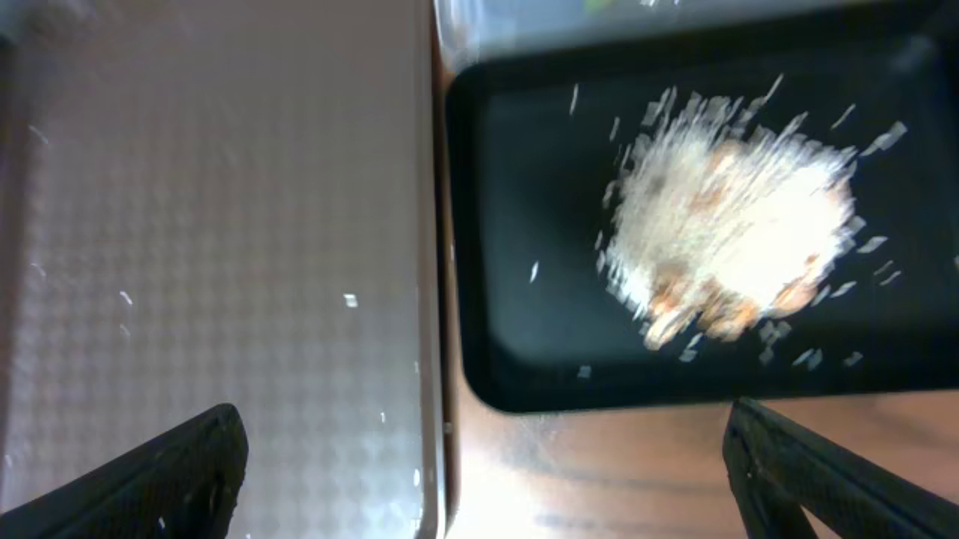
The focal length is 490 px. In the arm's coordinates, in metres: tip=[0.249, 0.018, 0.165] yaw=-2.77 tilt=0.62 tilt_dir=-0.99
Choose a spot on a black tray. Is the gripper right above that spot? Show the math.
Black tray: at (558, 357)
Where the gripper would land: (521, 388)
Error right in the image: about 0.020 m
Error up in the image: about 0.017 m
Image right, in the arm's axes = (cos(yaw), sin(yaw)) = (cos(-2.77), sin(-2.77)) = (-0.932, -0.363)
Image up, in the arm's axes = (-sin(yaw), cos(yaw)) = (0.363, -0.932)
Move = error right * image right + error up * image up = 0.020 * (-0.932, -0.363) + 0.017 * (0.363, -0.932) = (-0.012, -0.023) m
Goal = tip + move = (0.249, 0.018) + (-0.012, -0.023) = (0.237, -0.005) m
Length of the move = sqrt((-0.012)^2 + (-0.023)^2) = 0.026 m
Lined up (within 0.02 m)? 0.026 >= 0.02, so no
